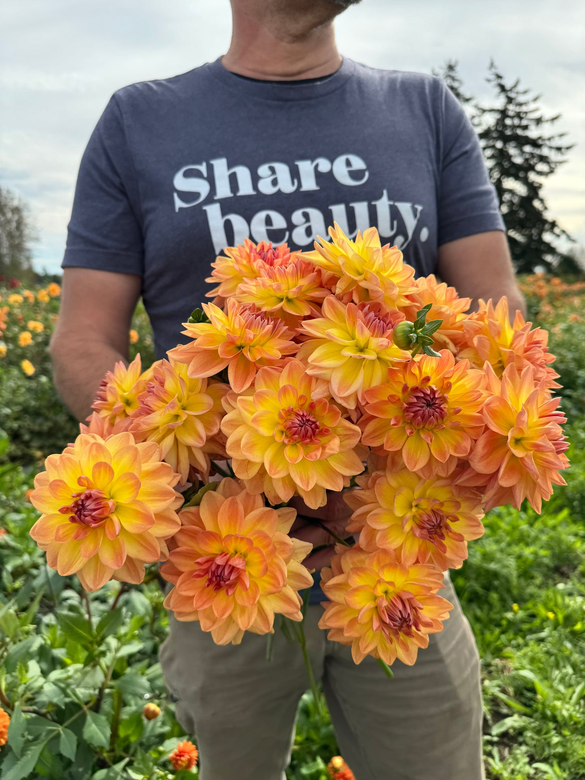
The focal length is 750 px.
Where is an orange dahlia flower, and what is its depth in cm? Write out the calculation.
Pixel: (235, 566)
Edge pixels: (226, 643), (242, 484)
Apparent size = √((242 - 226)² + (643 - 484)²) = 160 px
True size ≈ 12.4 cm
Distance = focal length · true size / apparent size = 750 · 12.4 / 160 = 58.1 cm
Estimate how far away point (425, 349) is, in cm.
58.4
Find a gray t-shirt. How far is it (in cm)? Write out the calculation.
Pixel: (272, 174)
Edge pixels: (75, 202), (478, 146)
Apparent size = √((478 - 75)² + (202 - 146)²) = 407 px
True size ≈ 58.0 cm
Distance = focal length · true size / apparent size = 750 · 58.0 / 407 = 106.9 cm
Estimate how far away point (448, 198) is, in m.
1.125
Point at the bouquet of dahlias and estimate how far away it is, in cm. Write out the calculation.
Pixel: (308, 436)
Edge pixels: (35, 534), (550, 370)
Apparent size = √((550 - 35)² + (534 - 370)²) = 540 px
True size ≈ 42.5 cm
Distance = focal length · true size / apparent size = 750 · 42.5 / 540 = 59.0 cm
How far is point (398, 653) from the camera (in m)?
0.628
